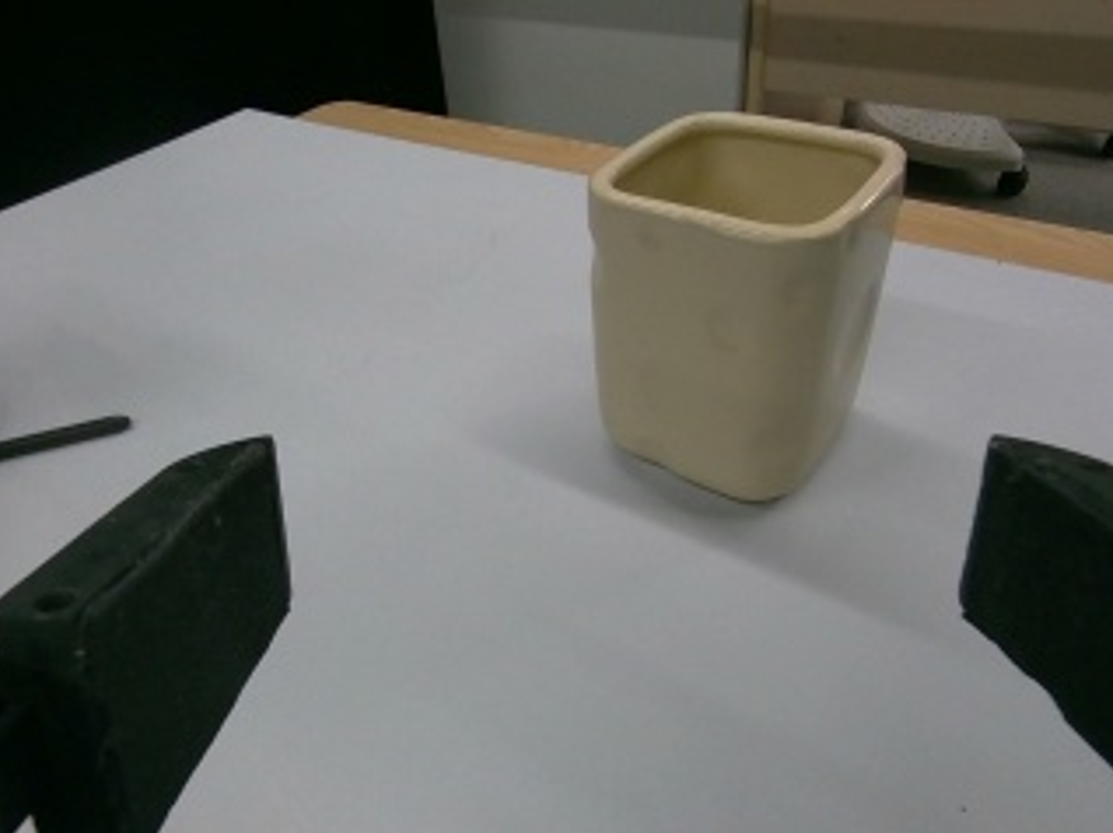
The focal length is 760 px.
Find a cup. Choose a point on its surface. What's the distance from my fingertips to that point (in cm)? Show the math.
Where the fingertips would meet: at (614, 478), depth ≈ 11.2 cm
Cup: at (743, 306), depth ≈ 21.0 cm
Forward = object depth - fingertip depth = 21.0 - 11.2 = 9.8 cm
Right of the fingertips ≈ 4.4 cm
Down from the fingertips ≈ -4.0 cm
Total distance = √(forward² + right² + down²) = √(9.8² + 4.4² + (-4.0)²) = 11.5 cm
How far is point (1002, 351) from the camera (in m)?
0.322
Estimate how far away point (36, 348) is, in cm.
38.8
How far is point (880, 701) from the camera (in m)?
0.209
